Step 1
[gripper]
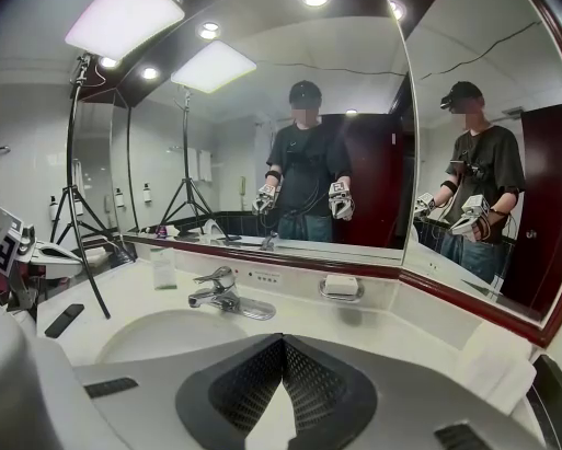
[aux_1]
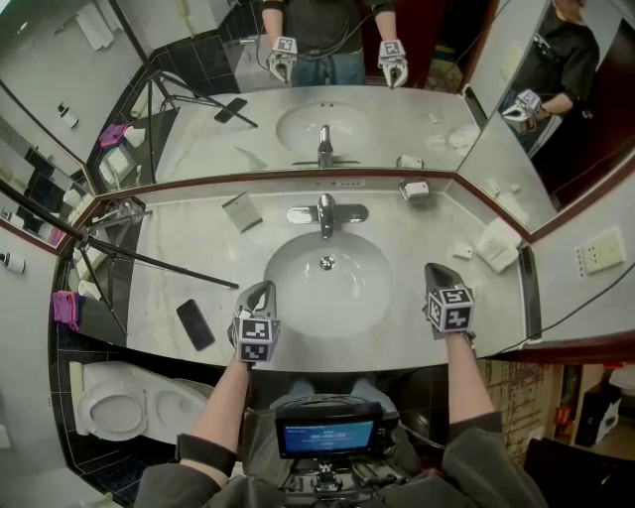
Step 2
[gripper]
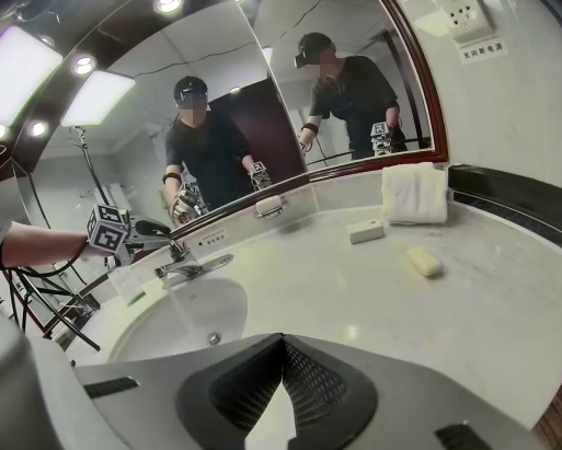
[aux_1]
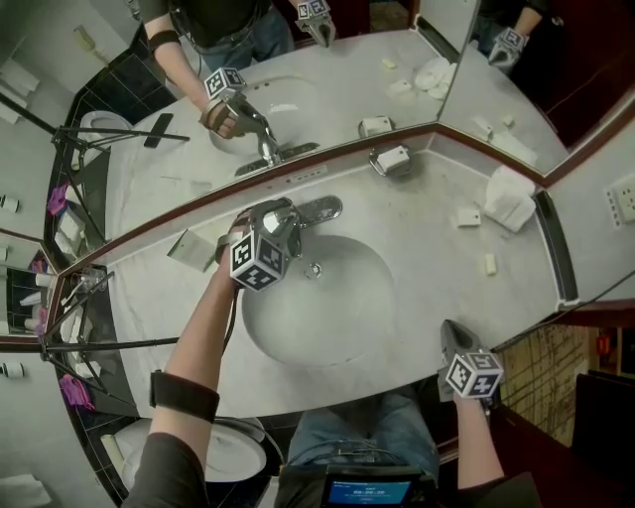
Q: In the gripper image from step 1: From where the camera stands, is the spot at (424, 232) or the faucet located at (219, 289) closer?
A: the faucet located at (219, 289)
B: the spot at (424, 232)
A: A
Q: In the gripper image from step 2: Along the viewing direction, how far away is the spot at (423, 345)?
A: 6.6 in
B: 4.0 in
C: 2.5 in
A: B
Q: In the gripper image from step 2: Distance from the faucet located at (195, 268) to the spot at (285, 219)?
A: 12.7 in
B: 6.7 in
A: A
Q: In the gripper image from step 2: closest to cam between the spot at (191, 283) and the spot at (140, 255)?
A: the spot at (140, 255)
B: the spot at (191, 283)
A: B
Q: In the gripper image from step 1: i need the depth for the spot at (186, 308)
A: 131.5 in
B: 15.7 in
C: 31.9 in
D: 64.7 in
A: B
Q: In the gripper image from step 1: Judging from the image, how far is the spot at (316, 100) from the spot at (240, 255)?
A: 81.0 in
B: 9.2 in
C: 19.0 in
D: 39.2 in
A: D
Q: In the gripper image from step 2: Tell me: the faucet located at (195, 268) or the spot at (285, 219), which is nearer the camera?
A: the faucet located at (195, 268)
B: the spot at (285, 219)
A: A
